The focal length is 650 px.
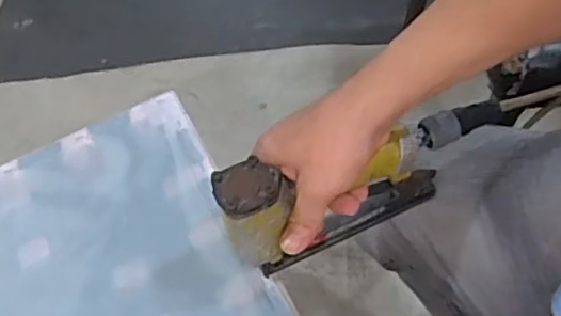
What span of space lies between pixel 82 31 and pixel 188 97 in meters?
0.292

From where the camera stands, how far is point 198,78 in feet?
4.327

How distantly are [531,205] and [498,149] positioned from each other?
82 millimetres

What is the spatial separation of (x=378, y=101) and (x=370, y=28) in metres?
0.947

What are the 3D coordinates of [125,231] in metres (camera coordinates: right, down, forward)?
(-0.154, 0.072, 0.645)

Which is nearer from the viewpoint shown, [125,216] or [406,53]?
[406,53]

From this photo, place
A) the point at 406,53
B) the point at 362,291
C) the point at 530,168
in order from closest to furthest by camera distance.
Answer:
the point at 406,53, the point at 530,168, the point at 362,291

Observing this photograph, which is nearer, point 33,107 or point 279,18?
point 33,107

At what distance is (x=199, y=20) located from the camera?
1441 millimetres

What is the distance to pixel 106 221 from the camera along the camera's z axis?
64.9cm

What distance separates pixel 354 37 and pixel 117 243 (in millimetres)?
861

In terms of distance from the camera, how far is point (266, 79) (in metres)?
1.341

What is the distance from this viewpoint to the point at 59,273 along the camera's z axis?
619 millimetres

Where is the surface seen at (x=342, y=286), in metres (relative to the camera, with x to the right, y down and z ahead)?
(0.104, 0.214, 1.083)

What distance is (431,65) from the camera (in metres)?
0.458

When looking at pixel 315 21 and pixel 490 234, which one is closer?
pixel 490 234

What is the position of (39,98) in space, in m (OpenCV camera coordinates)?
(-0.465, -0.114, 1.256)

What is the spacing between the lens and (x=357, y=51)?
4.394 ft

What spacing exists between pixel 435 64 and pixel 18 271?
431mm

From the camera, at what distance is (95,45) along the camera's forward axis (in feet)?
4.527

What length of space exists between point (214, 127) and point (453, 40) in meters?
0.806

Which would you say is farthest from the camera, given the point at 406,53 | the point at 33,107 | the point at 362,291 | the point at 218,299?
the point at 33,107

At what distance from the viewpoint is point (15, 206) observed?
653mm
